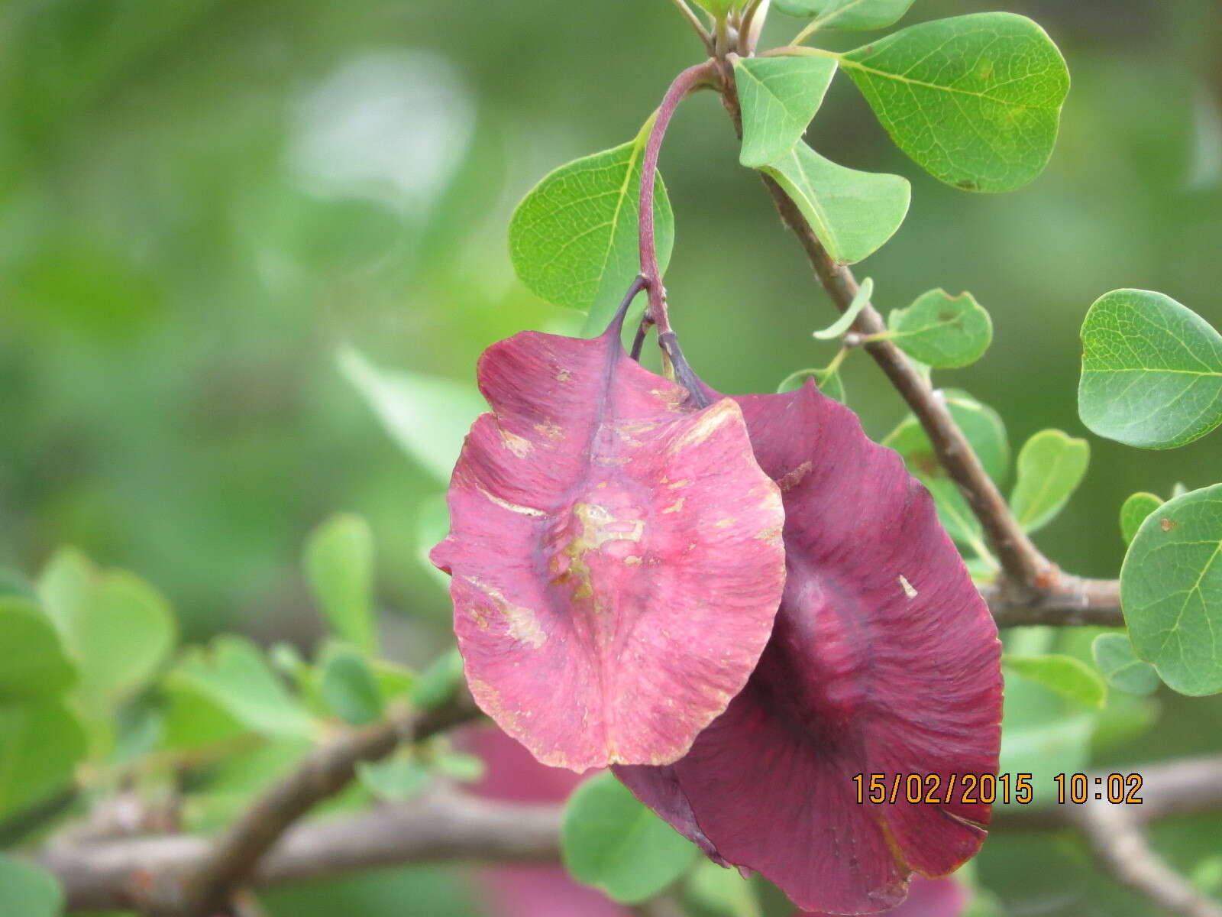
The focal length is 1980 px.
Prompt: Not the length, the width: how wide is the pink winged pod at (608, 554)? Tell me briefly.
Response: 1.3 in or so.

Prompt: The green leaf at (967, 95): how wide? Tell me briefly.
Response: 0.8 in wide.

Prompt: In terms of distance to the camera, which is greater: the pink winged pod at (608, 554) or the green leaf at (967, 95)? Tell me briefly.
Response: The green leaf sits farther back.

